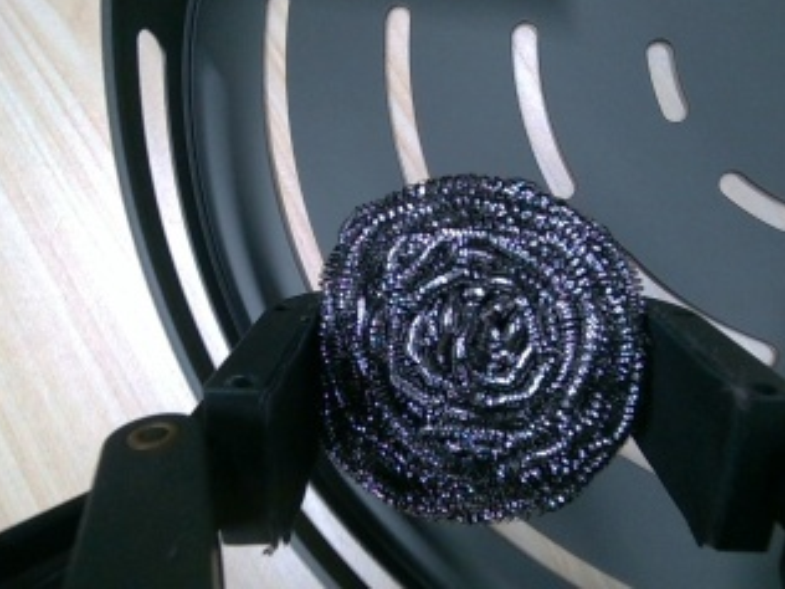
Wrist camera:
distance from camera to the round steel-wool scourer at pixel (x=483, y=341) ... 7.2 cm
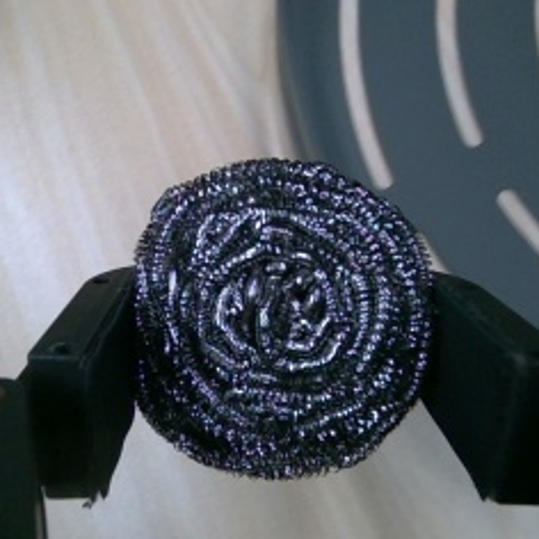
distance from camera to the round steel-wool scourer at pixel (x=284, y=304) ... 7.2 cm
